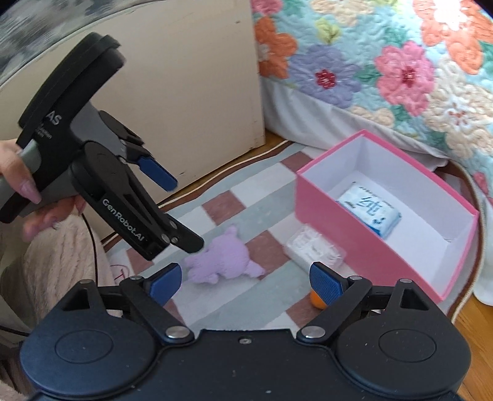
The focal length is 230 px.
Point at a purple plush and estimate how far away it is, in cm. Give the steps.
Position in the image: (226, 258)
Opposite edges: (197, 283), (247, 249)
Span in the image = √((247 - 197)² + (283 - 249)²) = 60 px
Actual span ≈ 9.4 cm
Depth = focal length · actual span / span in the image = 230 · 9.4 / 60 = 36.0 cm
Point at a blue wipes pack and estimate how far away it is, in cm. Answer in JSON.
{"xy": [377, 213], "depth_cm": 37.0}
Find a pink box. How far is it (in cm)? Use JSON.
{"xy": [427, 247], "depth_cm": 33.0}
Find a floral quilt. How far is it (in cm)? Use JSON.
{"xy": [409, 66], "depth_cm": 27.8}
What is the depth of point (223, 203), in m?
0.458
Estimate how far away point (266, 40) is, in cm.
40.0
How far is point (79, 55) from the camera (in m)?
0.074
